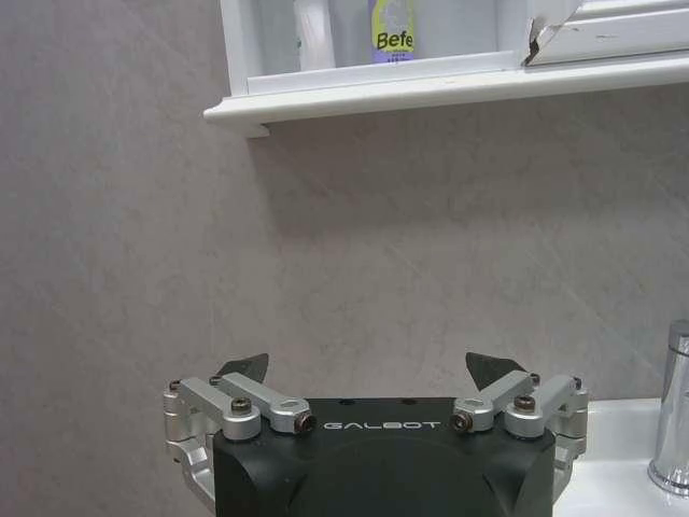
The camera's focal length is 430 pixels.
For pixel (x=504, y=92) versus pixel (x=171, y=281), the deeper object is pixel (x=171, y=281).
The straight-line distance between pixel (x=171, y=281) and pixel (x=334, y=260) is 22 centimetres.
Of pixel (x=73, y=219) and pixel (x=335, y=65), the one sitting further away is pixel (x=73, y=219).
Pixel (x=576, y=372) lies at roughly 54 centimetres from the camera.
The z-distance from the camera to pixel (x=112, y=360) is 58 centimetres.
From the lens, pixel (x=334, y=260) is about 54 centimetres away.
